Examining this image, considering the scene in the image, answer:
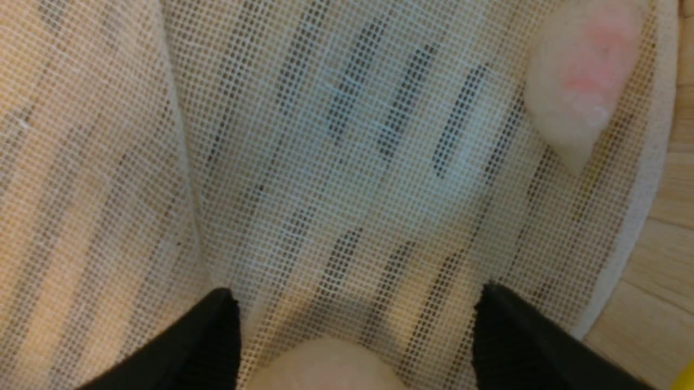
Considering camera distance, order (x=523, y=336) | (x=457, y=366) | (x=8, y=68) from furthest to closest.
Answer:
(x=457, y=366), (x=8, y=68), (x=523, y=336)

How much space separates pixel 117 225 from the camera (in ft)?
0.390

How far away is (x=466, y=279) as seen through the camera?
131 millimetres

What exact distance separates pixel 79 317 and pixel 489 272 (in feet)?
0.344

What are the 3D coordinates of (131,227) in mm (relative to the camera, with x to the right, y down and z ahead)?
(-53, 6, 119)

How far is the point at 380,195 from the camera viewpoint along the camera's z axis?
0.412 ft

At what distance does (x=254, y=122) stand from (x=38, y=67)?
50 mm

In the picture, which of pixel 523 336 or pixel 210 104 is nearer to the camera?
pixel 523 336

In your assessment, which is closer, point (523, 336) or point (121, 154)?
point (523, 336)

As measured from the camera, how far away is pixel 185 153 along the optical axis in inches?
4.67

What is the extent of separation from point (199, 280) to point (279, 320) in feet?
0.075

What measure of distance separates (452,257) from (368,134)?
0.039 meters

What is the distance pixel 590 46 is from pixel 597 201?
0.138ft

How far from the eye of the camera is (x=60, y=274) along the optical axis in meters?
0.119

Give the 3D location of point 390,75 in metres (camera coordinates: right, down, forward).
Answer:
(0.010, -0.031, 0.122)

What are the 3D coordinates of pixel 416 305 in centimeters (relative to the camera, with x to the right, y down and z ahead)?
(1.8, 2.8, 13.1)

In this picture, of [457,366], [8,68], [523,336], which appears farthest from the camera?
[457,366]

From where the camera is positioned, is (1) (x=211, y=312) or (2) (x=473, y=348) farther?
(2) (x=473, y=348)

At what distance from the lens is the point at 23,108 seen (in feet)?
0.374

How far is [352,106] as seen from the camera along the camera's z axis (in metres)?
0.122

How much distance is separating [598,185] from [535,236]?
2.1 centimetres

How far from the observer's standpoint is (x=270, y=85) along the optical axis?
0.389 ft

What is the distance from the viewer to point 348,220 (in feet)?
0.412
